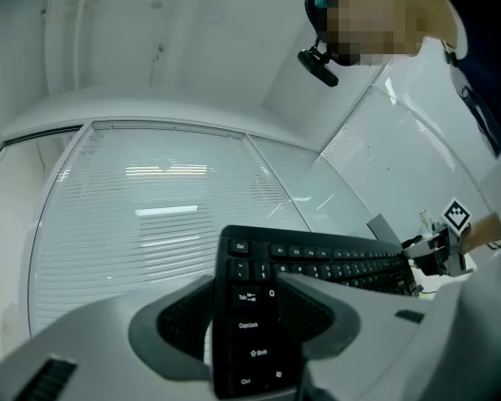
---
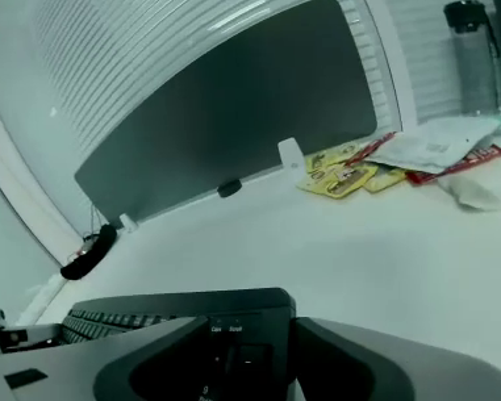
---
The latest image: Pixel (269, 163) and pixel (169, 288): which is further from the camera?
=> Pixel (269, 163)
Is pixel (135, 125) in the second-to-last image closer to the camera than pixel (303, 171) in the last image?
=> No
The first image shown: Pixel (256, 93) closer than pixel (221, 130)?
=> No
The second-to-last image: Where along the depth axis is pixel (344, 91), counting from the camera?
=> 4.8 feet
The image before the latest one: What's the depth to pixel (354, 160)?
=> 5.2 feet
